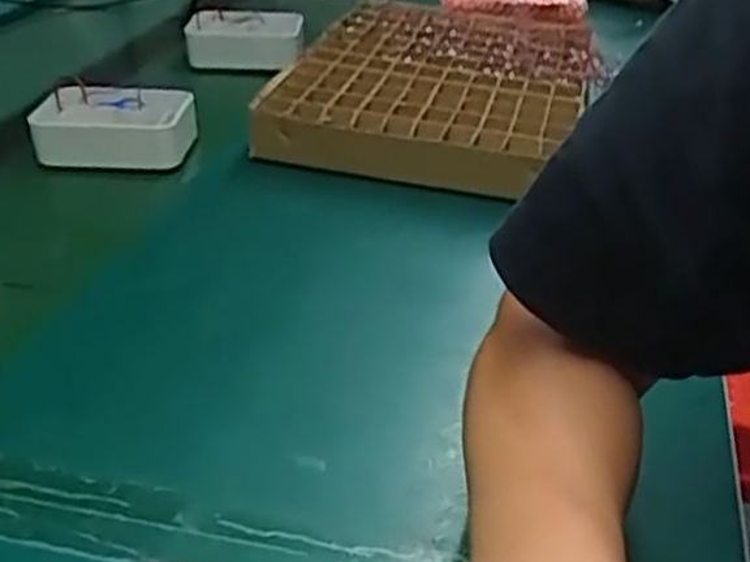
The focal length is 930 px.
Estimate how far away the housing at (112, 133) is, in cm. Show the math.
Edge pixels: (28, 125), (198, 131)
True size ≈ 15.8 cm
Size in pixels = √((198 - 28)² + (131 - 125)²) = 170 px
Depth = focal length × true size / size in pixels = 930 × 15.8 / 170 = 86.4 cm
